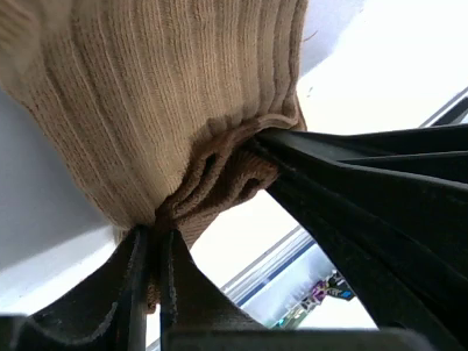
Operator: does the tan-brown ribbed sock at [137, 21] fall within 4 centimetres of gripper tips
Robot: No
